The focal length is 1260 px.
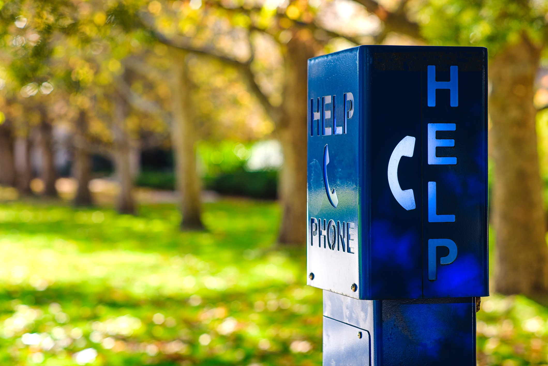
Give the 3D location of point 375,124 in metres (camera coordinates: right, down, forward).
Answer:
(0.35, -0.20, 4.32)

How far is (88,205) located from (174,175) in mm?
16981

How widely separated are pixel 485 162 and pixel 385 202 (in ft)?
1.42

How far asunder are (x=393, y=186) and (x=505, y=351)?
22.2ft

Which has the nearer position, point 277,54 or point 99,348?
point 99,348

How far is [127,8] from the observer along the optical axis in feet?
44.5

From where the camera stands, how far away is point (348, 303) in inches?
183

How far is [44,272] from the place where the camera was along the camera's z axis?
19297 mm

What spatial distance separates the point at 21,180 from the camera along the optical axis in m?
50.5

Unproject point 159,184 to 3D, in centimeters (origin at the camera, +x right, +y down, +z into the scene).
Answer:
(-531, 8, 5859)

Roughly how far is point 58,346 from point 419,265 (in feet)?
24.1

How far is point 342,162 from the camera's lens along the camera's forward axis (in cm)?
454

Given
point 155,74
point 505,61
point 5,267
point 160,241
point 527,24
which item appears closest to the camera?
point 527,24

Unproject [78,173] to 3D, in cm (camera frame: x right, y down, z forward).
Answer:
(-650, -33, 4184)

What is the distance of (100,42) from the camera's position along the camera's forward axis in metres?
19.9

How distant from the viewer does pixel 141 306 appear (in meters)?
14.8

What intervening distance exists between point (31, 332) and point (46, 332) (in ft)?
0.49

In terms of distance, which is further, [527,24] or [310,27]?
[310,27]

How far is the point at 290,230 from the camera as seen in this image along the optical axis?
22.4m

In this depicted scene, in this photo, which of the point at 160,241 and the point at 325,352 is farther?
the point at 160,241

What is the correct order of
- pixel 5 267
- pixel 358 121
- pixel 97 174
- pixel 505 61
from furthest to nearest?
pixel 97 174
pixel 5 267
pixel 505 61
pixel 358 121

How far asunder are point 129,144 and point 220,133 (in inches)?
276

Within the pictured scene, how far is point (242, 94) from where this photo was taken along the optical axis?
39.6 m
